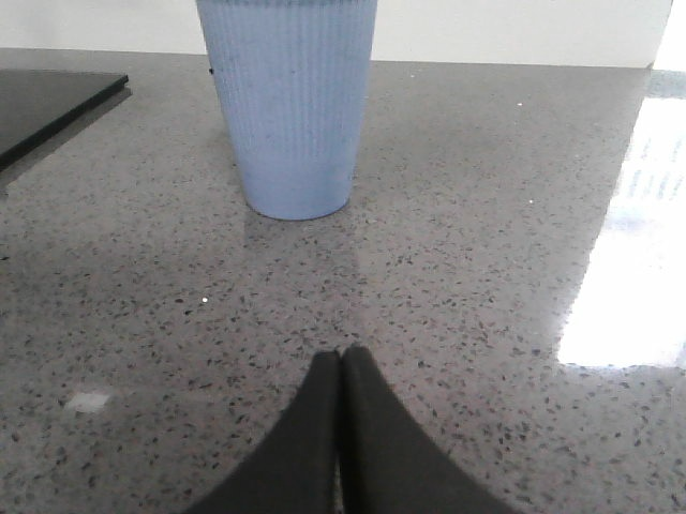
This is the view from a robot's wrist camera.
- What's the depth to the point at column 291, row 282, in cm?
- 22.3 centimeters.
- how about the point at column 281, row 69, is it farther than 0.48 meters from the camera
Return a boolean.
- False
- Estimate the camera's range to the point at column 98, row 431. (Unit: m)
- 0.161 meters.
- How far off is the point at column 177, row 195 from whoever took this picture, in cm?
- 28.9 centimeters.
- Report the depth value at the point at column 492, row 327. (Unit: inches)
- 7.9 inches.
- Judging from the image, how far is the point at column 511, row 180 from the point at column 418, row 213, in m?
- 0.071 meters.
